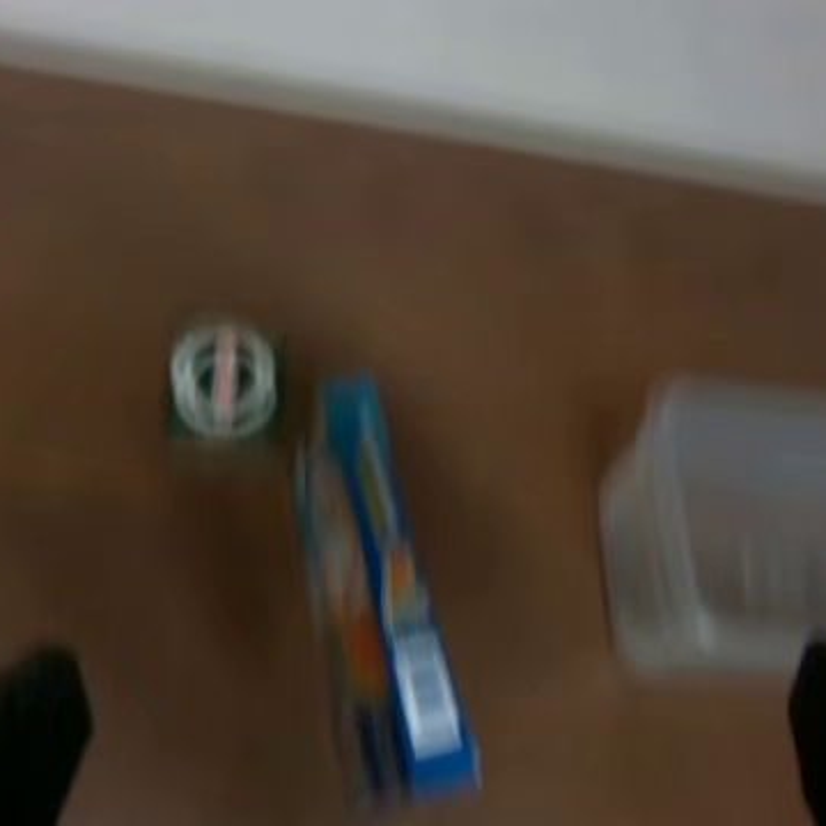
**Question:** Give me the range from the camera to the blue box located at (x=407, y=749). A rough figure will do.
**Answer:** Approx. 26 cm.

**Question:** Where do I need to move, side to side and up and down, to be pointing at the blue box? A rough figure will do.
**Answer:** Left: 0 cm, then down: 15 cm.

